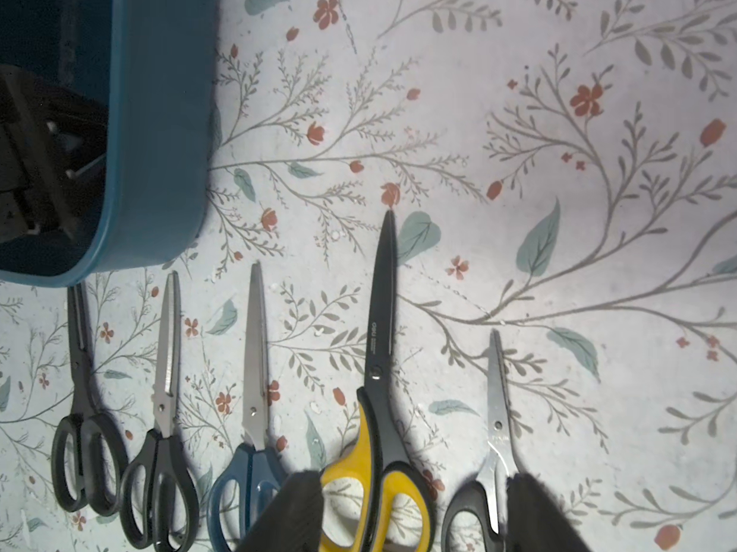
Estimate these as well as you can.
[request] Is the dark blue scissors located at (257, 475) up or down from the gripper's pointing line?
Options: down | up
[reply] down
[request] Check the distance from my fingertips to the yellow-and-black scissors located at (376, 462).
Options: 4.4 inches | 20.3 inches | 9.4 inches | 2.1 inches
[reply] 4.4 inches
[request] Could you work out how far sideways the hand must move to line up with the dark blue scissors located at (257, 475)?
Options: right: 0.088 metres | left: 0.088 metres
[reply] left: 0.088 metres
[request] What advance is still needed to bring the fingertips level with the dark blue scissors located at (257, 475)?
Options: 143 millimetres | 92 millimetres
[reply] 92 millimetres
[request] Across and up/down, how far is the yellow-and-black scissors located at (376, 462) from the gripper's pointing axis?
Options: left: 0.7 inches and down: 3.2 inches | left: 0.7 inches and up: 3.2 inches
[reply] left: 0.7 inches and down: 3.2 inches
